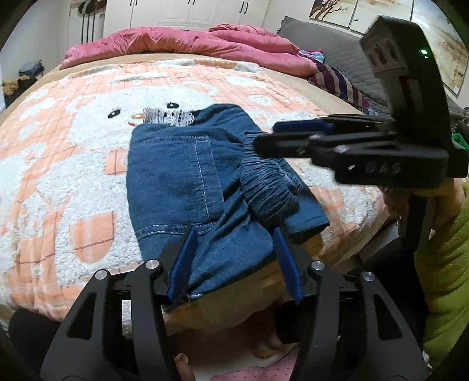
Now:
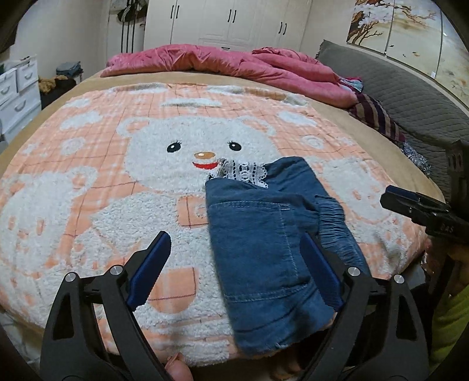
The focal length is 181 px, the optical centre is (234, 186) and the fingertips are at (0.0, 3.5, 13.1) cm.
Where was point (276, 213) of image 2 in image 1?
[191, 144]
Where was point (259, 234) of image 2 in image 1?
[168, 164]
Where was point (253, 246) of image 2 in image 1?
[160, 175]
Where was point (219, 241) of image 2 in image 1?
[130, 176]
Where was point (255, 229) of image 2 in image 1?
[165, 160]
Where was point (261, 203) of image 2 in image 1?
[176, 137]
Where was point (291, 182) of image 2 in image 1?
[222, 125]
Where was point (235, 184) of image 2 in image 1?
[156, 127]
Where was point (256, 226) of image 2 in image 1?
[166, 157]
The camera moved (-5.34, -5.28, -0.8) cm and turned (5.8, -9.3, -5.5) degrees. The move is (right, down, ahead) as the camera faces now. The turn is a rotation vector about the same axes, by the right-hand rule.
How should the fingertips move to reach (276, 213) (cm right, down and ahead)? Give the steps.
In image 1: (191, 144)
Lens distortion: small
Corrected for the turn = (191, 144) rotated by (-5.8, 9.3, 5.5) degrees = (225, 161)
Parallax in y = 161 - 213 = -52 px
Pixels from centre = 161 - 186 = -25 px
Depth = (focal length * move down - pixels from centre * move ahead) / parallax = (181 * (-5.28) - (-25) * (-0.8)) / (-52) = (-955.68 - 20) / (-52) = -975.68 / (-52) = 18.8 cm
Right of the camera = (x - centre x) * depth / focal length = (276 - 234) * 18.8 / 181 = 4.4 cm
Down from the camera = (y - centre y) * depth / focal length = (213 - 186) * 18.8 / 181 = 2.8 cm
Offset = (right, down, depth) - fingertips = (4.4, 2.8, 18.8) - (0.0, 3.5, 13.1) = (4.4, -0.7, 5.7) cm
If I closed now, would that point be between the fingertips? no
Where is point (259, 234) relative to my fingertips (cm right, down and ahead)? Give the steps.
In image 1: (168, 164)
Lens distortion: small
Corrected for the turn = (168, 164) rotated by (-5.8, 9.3, 5.5) degrees = (201, 178)
Parallax in x = 201 - 259 = -58 px
Pixels from centre = 201 - 234 = -33 px
Depth = (focal length * move right - pixels from centre * move ahead) / parallax = (181 * (-5.34) - (-33) * (-0.8)) / (-58) = (-966.54 - 26.4) / (-58) = -992.94 / (-58) = 17.1 cm
Right of the camera: about 2.4 cm
Down from the camera: about 4.7 cm
Offset = (right, down, depth) - fingertips = (2.4, 4.7, 17.1) - (0.0, 3.5, 13.1) = (2.4, 1.2, 4.0) cm
If I closed now, would that point be between the fingertips? no
